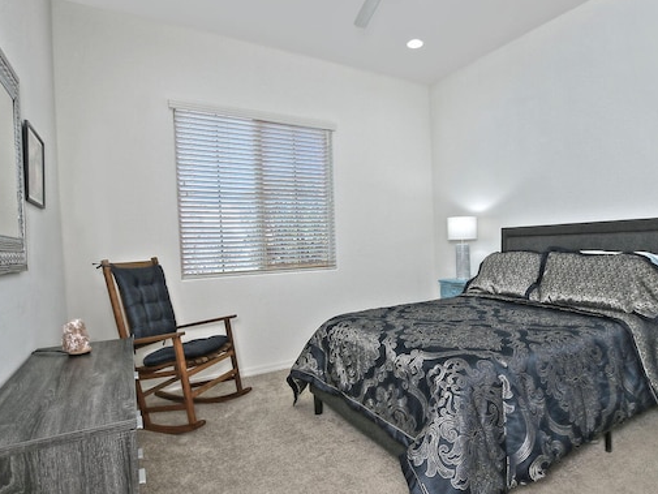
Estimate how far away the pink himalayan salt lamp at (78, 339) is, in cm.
180.8
